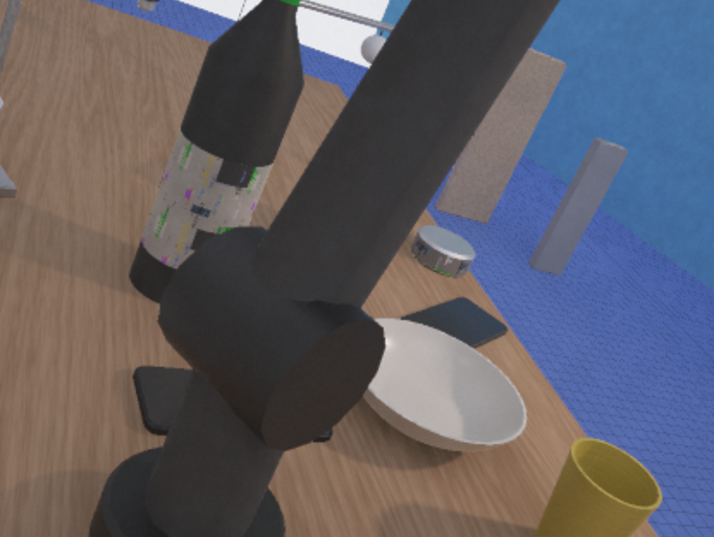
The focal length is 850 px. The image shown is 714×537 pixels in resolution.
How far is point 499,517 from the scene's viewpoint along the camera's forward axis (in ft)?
2.351

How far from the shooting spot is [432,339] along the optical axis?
875mm

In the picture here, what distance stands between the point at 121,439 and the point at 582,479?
341 mm

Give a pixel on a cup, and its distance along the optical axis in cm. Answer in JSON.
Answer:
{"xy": [590, 513], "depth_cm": 64.3}

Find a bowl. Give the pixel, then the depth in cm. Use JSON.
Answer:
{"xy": [443, 391], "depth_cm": 85.1}

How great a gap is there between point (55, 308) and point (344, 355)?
0.361 m

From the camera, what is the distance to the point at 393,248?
466 millimetres

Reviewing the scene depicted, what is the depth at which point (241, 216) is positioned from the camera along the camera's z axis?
30.62 inches

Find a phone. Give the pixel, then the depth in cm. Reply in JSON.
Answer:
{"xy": [461, 322], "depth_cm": 99.8}

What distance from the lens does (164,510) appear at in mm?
517

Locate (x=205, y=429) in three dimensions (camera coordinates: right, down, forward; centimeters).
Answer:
(-8.4, 9.0, 48.9)

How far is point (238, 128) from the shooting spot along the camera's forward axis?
0.725 m

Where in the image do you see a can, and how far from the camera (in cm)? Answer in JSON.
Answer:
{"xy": [443, 252], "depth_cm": 110.5}

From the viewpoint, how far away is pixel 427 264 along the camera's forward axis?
1.117m

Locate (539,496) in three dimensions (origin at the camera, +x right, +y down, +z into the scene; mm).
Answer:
(164, 205, 765)

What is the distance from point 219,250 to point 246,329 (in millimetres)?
55

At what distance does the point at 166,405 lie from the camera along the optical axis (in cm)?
66.5

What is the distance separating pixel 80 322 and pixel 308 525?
0.860 ft
